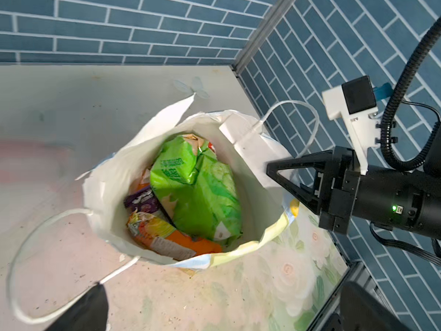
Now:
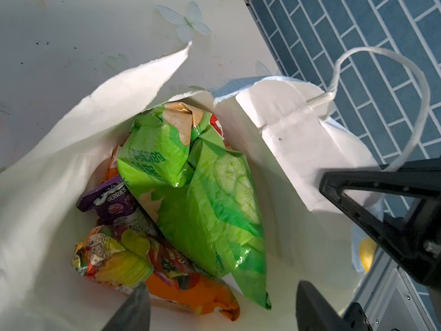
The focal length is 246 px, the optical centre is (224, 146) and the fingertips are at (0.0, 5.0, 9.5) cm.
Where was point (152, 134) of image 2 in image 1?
[176, 147]
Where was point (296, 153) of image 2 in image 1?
[252, 155]
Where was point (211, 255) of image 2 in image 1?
[210, 215]
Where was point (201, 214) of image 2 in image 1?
[204, 193]
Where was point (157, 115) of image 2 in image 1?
[179, 138]
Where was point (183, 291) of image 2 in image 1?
[193, 242]
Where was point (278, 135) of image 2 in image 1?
[242, 146]
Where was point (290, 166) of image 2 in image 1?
[251, 163]
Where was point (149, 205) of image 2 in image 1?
[168, 205]
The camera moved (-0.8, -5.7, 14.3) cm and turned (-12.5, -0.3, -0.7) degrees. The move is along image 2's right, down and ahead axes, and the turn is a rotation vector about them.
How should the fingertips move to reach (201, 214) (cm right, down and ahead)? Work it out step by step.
In image 1: (204, 193)
Lens distortion: small
Without the rotation = (204, 193) rotated by (12.5, 0.3, 0.7) degrees = (205, 139)
Parallax in y = 139 − 214 = -75 px
Pixels from centre = 139 − 146 = -7 px
Depth = (focal length × move down − pixels from centre × move ahead) ÷ parallax = (246 × (-5.7) − (-7) × 14.3) ÷ (-75) = (-1402.2 − (-100.1)) ÷ (-75) = -1302.1 ÷ (-75) = 17.4 cm
Right of the camera ≈ -1.6 cm
Down from the camera ≈ 4.5 cm
Offset = (right, down, depth) − fingertips = (-1.6, 4.5, 17.4) − (0.0, 5.0, 9.5) = (-1.6, -0.5, 7.9) cm
Would closing now pinch that exact spot? no
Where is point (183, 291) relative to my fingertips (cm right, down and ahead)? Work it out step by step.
In image 1: (193, 242)
Lens distortion: small
Without the rotation = (193, 242) rotated by (12.5, 0.3, 0.7) degrees = (195, 184)
Parallax in y = 184 − 291 = -107 px
Pixels from centre = 184 − 146 = 38 px
Depth = (focal length × move down − pixels from centre × move ahead) ÷ parallax = (246 × (-5.7) − 38 × 14.3) ÷ (-107) = (-1402.2 − 543.4) ÷ (-107) = -1945.6 ÷ (-107) = 18.2 cm
Right of the camera ≈ -3.0 cm
Down from the camera ≈ 10.0 cm
Offset = (right, down, depth) − fingertips = (-3.0, 10.0, 18.2) − (0.0, 5.0, 9.5) = (-3.0, 5.0, 8.7) cm
Would closing now pinch that exact spot? no
